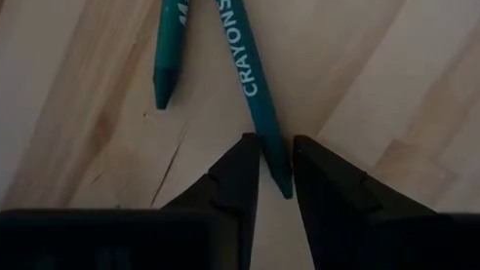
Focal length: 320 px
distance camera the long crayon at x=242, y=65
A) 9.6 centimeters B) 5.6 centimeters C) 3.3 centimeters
A) 9.6 centimeters

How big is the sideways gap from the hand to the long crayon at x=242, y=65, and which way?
1.3 centimeters to the left

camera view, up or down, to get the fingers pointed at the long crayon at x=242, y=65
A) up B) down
A) up

